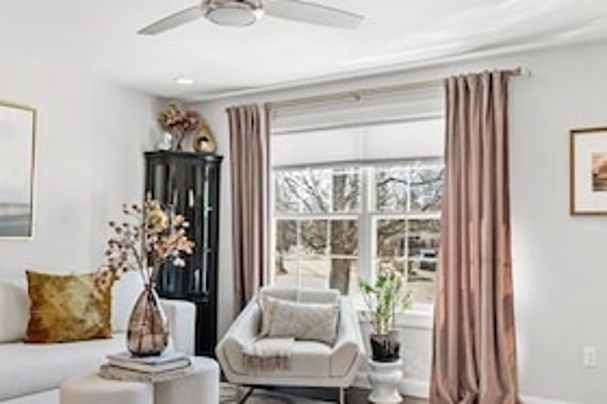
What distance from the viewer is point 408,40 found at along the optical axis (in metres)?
4.00

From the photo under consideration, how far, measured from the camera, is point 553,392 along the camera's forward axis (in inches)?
152

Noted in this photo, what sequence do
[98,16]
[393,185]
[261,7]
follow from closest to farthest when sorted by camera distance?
[261,7], [98,16], [393,185]

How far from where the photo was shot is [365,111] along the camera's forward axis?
15.9 ft

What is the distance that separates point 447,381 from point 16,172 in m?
3.37

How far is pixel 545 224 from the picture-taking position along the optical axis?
13.2 ft

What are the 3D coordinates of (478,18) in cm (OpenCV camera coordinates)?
(100, -102, 363)

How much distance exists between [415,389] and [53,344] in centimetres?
254

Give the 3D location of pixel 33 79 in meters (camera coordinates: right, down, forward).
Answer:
(-1.94, -0.85, 4.65)

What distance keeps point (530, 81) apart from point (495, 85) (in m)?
0.23

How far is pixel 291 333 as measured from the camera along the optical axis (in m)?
4.35

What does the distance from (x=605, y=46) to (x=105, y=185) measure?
3.80 metres

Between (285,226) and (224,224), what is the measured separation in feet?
1.79

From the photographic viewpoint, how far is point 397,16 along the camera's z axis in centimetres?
361

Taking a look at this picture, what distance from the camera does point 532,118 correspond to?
4127mm

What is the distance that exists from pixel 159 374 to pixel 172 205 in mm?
2509

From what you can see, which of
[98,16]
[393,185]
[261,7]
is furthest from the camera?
[393,185]

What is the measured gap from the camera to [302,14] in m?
2.90

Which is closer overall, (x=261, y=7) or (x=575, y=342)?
(x=261, y=7)

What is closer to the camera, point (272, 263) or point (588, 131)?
point (588, 131)

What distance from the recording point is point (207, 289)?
5.23 metres

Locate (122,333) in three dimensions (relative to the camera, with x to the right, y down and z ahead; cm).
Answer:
(-127, 94, 428)

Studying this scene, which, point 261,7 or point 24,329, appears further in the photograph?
point 24,329
